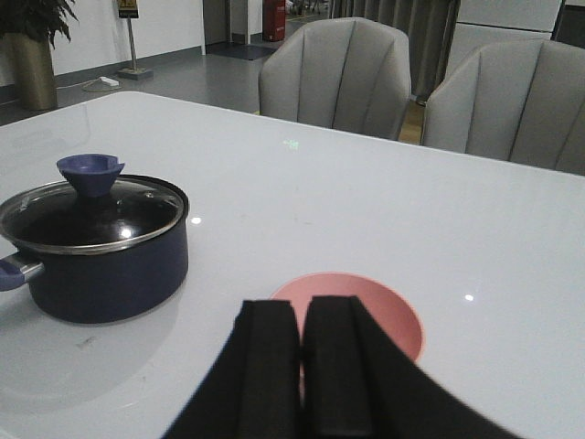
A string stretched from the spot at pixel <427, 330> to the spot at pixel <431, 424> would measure 41.6 centimeters.
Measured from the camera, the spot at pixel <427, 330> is 45.6 centimeters away.
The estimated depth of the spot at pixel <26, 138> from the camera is 85.5 centimeters.
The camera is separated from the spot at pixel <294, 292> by 41.7 centimeters.
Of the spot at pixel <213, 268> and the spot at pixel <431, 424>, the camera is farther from the spot at pixel <213, 268>.
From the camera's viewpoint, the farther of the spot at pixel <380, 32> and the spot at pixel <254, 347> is the spot at pixel <380, 32>.
